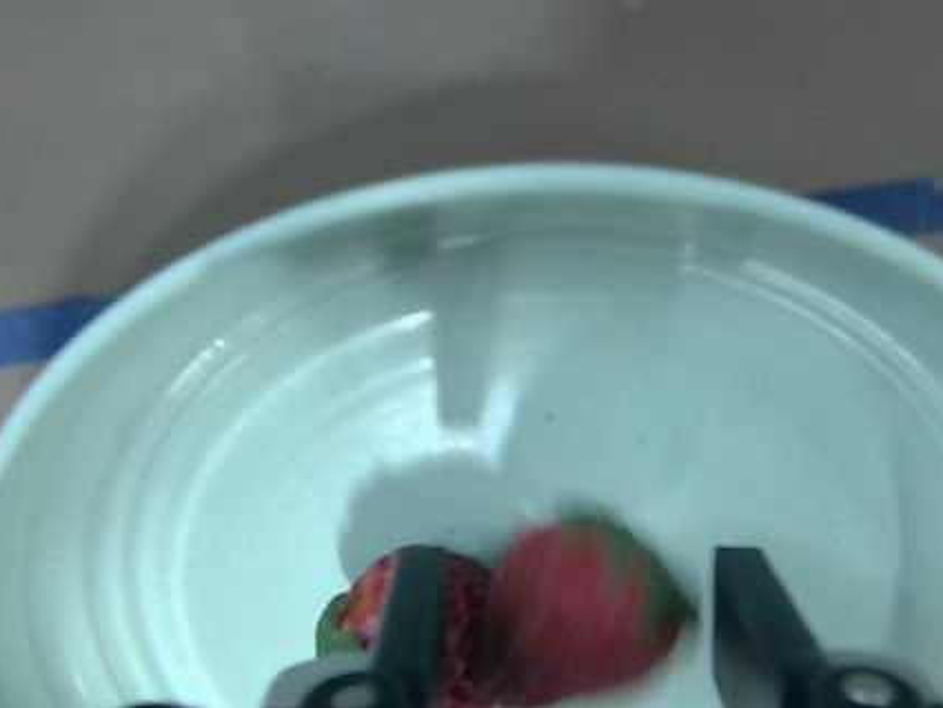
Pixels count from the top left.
**Question:** How much should the claw move across and up or down to aim at the strawberry near column 586, row 611 in centimetres?
**Answer:** 0.1 centimetres to the right; 0.2 centimetres down

**Question:** Tell me how the hand must move, in its own frame, to be at the plate near column 453, row 356. (Unit: centimetres)
**Answer:** 2.0 centimetres to the left; 3.7 centimetres up; 0.7 centimetres forward

